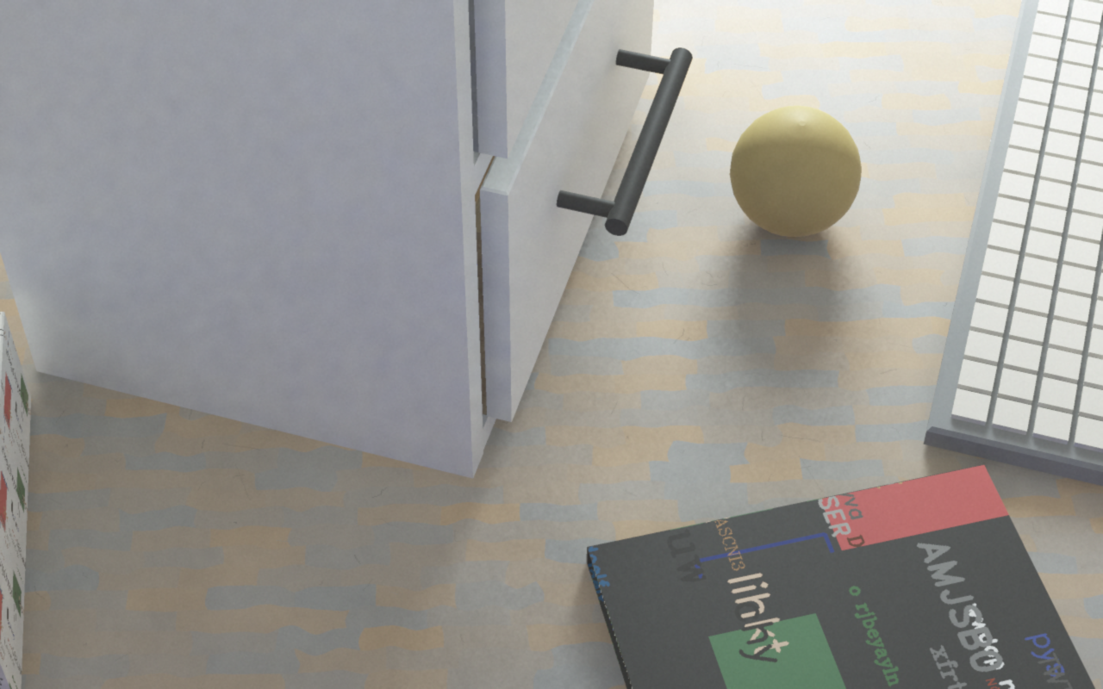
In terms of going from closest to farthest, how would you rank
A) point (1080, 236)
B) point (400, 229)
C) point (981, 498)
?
point (400, 229) → point (981, 498) → point (1080, 236)

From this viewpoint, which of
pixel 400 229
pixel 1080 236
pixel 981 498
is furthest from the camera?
pixel 1080 236

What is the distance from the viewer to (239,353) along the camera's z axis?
34.70 inches

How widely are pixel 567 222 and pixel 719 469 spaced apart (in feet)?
0.451

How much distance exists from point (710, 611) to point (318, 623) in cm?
17.1

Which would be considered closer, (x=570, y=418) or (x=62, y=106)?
(x=62, y=106)

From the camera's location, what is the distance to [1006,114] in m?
1.044

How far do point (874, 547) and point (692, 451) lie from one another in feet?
0.329

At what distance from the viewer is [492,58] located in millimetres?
734

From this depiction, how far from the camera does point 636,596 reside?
84.4cm

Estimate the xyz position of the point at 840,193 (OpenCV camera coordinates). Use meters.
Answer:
(0.143, -0.075, 0.963)

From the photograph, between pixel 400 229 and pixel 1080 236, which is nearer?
pixel 400 229

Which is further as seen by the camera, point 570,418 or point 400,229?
point 570,418

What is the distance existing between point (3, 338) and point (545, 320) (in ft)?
0.819

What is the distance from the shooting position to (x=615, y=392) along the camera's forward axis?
0.935 metres

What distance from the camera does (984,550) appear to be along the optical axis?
861 mm

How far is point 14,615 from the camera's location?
828 mm

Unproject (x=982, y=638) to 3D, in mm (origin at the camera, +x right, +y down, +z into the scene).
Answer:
(185, 126, 831)

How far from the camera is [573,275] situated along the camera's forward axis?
0.984 metres

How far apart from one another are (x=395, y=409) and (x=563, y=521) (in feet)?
0.302

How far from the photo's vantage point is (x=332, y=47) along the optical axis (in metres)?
0.720

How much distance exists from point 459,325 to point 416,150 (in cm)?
9.9

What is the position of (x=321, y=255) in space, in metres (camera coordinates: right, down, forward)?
(-0.096, -0.037, 0.812)
